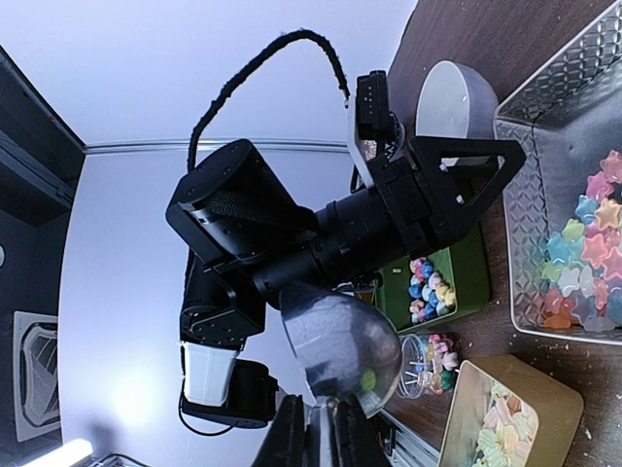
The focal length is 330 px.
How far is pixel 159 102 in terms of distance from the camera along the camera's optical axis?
78.4 cm

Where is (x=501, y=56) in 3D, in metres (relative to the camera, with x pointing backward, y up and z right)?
(-0.269, 0.179, 0.191)

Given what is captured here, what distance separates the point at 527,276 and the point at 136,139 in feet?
3.619

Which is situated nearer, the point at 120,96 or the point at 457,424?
the point at 457,424

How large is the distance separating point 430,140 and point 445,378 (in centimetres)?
29.6

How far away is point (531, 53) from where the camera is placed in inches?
8.79

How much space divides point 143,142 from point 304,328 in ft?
3.484

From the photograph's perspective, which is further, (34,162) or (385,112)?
(34,162)

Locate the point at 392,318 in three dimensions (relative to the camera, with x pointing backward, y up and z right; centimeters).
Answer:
(-46.8, -12.9, 11.2)

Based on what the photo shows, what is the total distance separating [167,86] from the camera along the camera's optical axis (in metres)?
0.722

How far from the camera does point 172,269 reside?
0.876 m

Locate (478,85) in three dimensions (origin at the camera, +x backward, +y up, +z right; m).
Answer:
(-0.245, 0.127, 0.142)

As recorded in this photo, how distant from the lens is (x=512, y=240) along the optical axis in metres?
0.214

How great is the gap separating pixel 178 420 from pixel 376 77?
36.96 inches

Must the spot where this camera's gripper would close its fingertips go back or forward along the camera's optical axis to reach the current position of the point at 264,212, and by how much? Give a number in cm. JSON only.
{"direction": "forward", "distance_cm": 9.3}

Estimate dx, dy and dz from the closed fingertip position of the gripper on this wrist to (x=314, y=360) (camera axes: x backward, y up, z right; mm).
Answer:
(-15, 10, -2)

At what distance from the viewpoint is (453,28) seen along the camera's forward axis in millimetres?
359

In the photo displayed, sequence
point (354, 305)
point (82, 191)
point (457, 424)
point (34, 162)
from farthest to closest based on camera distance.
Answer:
point (34, 162), point (82, 191), point (457, 424), point (354, 305)

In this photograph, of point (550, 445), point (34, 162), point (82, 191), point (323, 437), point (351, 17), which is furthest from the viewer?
point (34, 162)

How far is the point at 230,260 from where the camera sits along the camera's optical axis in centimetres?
21.6

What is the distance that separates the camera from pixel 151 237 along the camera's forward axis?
2.930 feet

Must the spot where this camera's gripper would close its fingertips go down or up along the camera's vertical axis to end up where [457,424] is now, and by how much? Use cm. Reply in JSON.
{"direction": "down", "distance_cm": 13.8}

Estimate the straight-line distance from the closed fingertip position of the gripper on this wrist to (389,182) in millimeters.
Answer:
131

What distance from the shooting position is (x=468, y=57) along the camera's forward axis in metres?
0.333

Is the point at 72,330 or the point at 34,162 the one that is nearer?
the point at 72,330

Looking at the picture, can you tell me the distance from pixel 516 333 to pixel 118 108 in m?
1.017

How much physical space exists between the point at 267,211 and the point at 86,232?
0.984 metres
